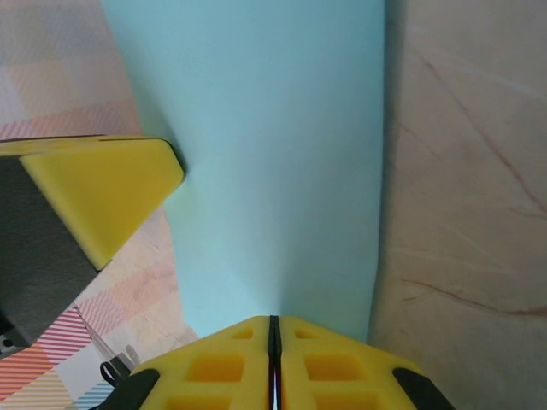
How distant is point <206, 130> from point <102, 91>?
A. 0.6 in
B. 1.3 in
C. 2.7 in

C. 2.7 in

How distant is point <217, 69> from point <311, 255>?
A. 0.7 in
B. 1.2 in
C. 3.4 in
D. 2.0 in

D. 2.0 in

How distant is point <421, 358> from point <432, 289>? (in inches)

0.8 in

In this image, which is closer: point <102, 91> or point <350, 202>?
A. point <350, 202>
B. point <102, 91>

A. point <350, 202>

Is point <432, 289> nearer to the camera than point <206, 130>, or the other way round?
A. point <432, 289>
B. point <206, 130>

A. point <432, 289>

